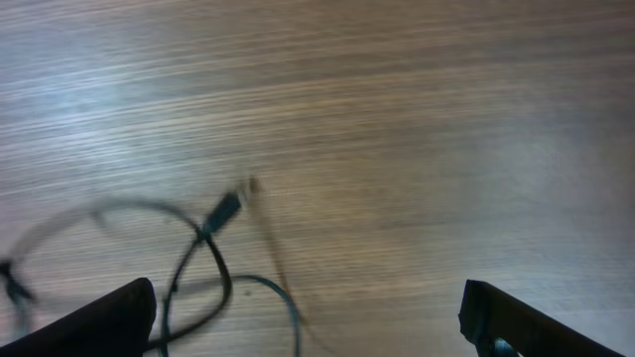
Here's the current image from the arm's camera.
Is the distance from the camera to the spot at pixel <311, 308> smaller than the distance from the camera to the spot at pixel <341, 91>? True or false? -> false
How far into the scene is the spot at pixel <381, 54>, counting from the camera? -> 19.5 centimeters
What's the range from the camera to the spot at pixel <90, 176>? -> 21.3 centimeters
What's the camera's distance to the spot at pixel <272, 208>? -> 21.6 centimeters
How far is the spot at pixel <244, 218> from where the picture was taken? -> 21.7 centimeters
